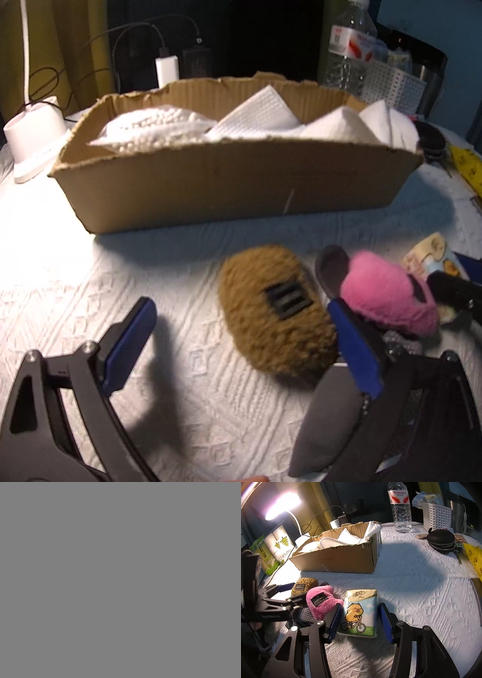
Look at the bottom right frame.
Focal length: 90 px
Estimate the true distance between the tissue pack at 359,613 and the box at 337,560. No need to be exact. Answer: around 4 inches
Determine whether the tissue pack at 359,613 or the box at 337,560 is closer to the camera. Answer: the tissue pack
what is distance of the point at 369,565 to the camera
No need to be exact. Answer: around 6 inches
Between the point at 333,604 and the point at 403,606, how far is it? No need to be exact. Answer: around 4 inches
